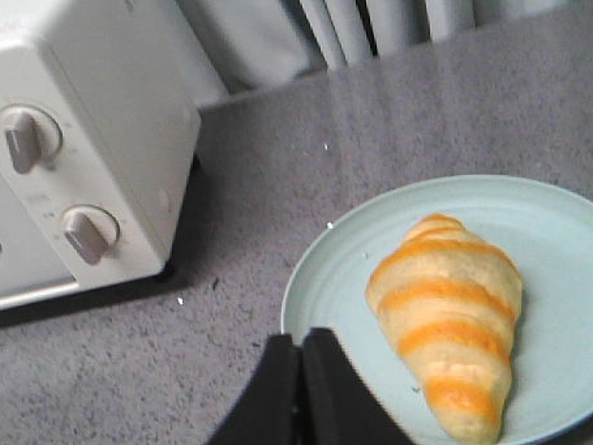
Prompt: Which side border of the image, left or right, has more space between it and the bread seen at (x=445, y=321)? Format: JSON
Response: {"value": "left"}

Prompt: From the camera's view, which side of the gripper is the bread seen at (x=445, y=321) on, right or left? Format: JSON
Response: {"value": "right"}

